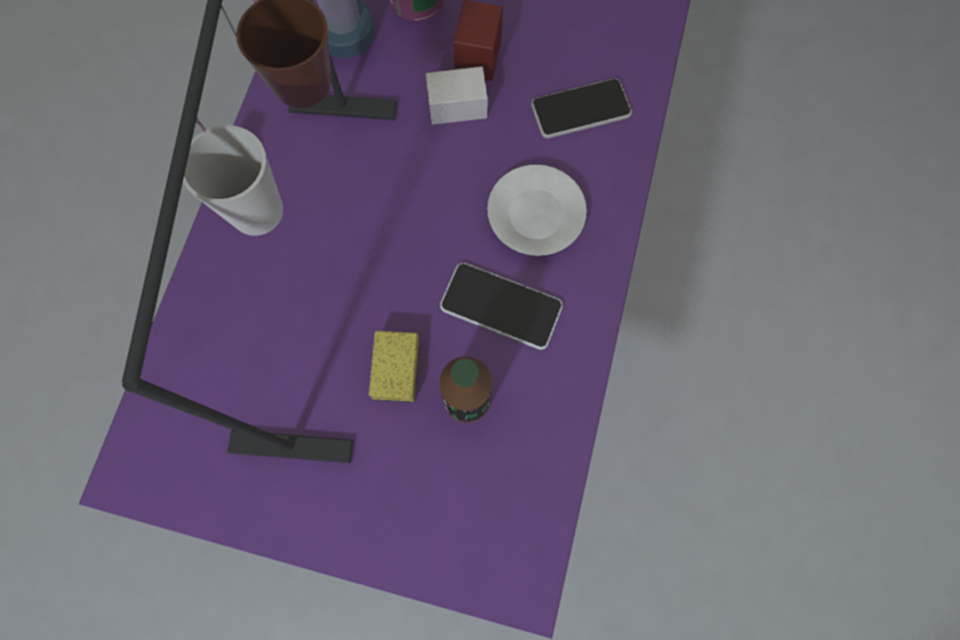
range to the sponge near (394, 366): 92 centimeters
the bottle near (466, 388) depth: 78 centimeters
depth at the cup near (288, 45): 69 centimeters
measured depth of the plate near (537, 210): 101 centimeters
